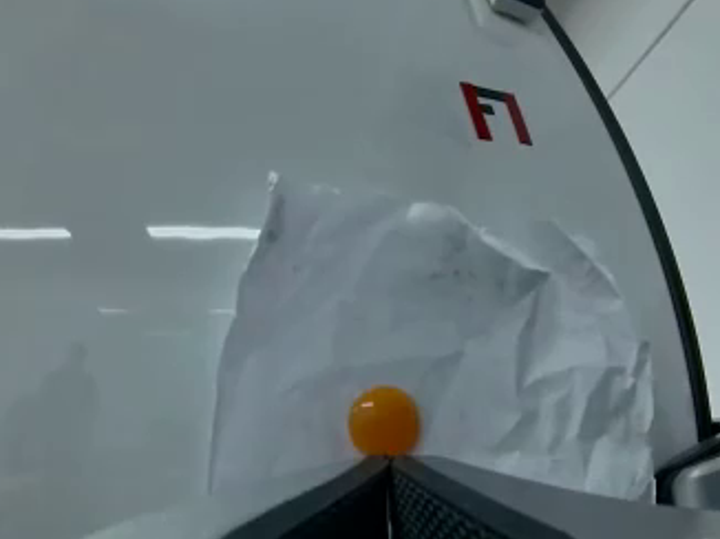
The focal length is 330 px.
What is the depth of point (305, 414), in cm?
13.2
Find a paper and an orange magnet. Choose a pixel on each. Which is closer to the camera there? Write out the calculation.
Paper: pixel (442, 321), depth ≈ 15.7 cm
Orange magnet: pixel (383, 423), depth ≈ 13.5 cm
Compare the depths: 13.5 < 15.7
Closer: orange magnet
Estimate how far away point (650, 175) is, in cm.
90.5
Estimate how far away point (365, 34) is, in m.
0.218
